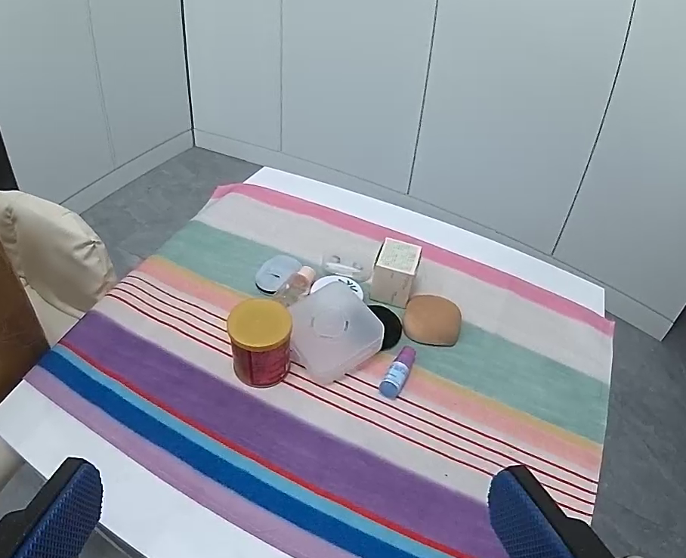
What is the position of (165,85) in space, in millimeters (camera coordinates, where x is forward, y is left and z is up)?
(1475, 608, 706)

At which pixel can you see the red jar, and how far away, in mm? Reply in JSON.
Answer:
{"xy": [260, 354], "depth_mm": 380}

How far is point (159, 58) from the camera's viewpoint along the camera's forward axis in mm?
1386

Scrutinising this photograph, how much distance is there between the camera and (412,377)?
0.44 metres

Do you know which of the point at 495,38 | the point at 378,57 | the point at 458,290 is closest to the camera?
the point at 458,290

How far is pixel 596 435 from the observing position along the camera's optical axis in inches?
15.76

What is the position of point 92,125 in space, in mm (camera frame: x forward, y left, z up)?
(1270, 775, 511)

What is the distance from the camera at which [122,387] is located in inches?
15.42

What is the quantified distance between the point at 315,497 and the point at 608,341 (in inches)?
15.56

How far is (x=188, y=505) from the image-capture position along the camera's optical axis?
319mm

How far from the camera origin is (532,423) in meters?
0.41

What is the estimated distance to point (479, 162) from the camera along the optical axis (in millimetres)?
1213

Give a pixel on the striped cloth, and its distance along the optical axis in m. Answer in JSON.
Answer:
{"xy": [290, 460], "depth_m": 0.360}

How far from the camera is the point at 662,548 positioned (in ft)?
2.31

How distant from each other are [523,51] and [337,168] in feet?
2.34

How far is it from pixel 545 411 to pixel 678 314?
1.03 meters

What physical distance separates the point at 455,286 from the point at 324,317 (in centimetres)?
18.6

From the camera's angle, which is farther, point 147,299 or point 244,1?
point 244,1

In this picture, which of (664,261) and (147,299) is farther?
(664,261)
